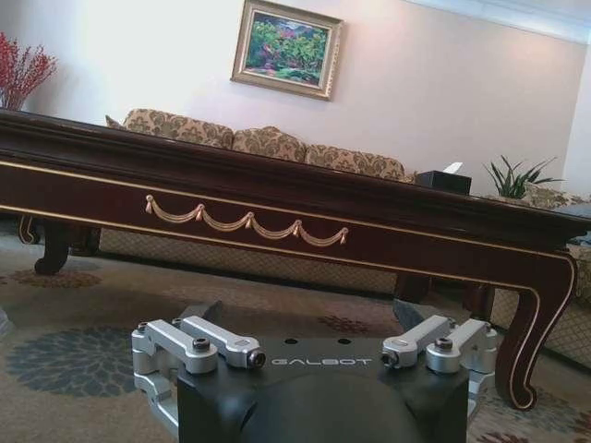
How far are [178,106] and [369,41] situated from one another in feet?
5.320

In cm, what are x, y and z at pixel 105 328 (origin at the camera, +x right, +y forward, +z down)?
(-51.4, 99.9, 29.1)

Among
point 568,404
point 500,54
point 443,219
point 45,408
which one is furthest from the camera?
point 500,54

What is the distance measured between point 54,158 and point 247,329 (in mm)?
738

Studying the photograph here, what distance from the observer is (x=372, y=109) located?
2.955m

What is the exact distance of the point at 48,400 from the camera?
639 mm

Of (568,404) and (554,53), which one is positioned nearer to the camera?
(568,404)

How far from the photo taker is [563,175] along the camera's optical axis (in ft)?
10.360

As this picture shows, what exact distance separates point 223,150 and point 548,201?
1671 mm

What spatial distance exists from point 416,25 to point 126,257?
2.850m

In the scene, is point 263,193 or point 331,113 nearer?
point 263,193

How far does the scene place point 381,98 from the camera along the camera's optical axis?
2959mm

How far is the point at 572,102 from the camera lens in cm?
315.6

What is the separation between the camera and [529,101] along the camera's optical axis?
10.189 feet

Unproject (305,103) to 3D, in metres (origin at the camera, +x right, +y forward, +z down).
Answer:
(0.116, 2.898, -0.961)

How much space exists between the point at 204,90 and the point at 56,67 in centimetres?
109.0

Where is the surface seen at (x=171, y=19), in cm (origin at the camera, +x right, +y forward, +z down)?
(-91.4, 275.0, -156.2)

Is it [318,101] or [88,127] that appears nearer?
[88,127]

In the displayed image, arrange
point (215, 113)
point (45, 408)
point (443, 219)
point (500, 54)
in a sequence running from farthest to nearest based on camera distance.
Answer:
point (500, 54) > point (215, 113) > point (443, 219) > point (45, 408)

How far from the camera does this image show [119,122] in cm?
270.5

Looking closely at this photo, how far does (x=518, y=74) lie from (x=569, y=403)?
299.4 cm

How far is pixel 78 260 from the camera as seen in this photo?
176.6 centimetres

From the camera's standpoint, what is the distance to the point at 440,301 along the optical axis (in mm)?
2260
